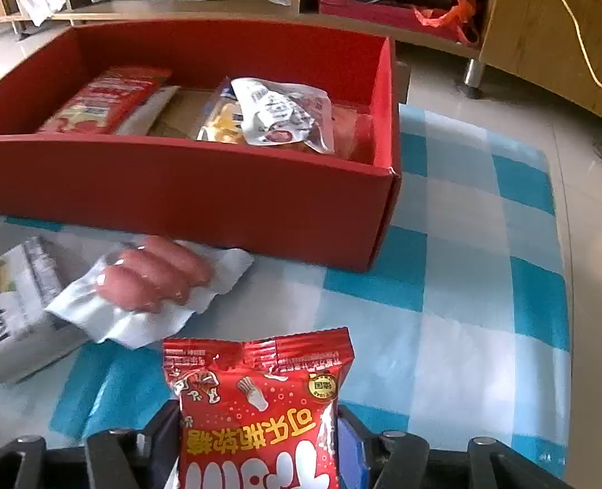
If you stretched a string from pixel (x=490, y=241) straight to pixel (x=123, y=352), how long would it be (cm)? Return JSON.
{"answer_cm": 22.3}
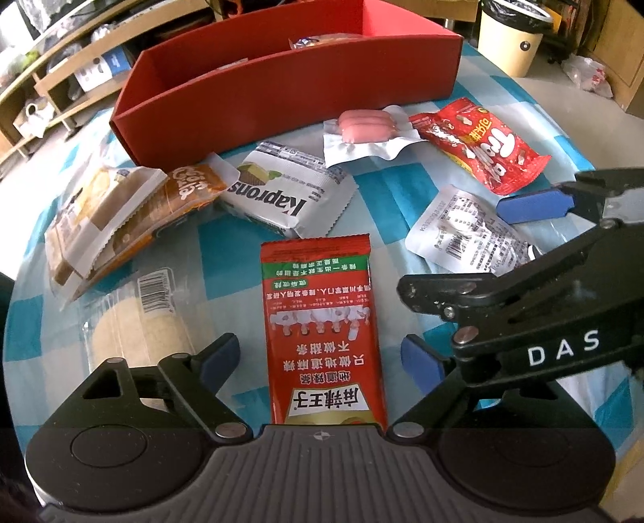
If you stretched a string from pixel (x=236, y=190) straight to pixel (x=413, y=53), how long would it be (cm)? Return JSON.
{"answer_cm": 17.3}
